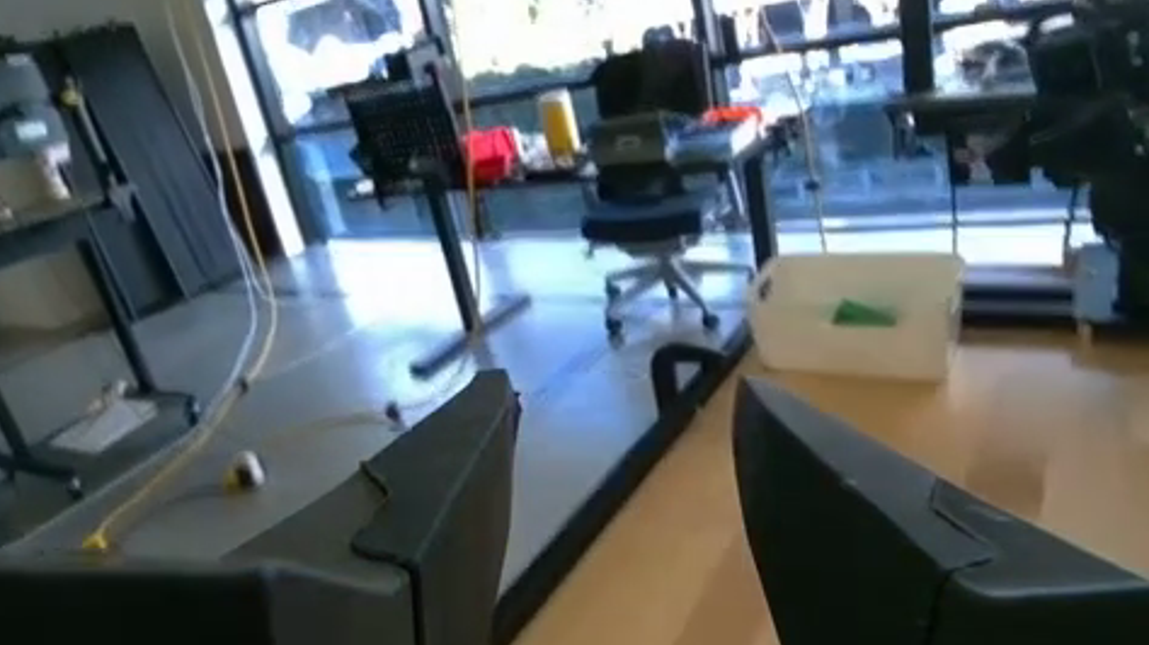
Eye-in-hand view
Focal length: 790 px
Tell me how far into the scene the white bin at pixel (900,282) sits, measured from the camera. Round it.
83 cm
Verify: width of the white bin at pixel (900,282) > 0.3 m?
no
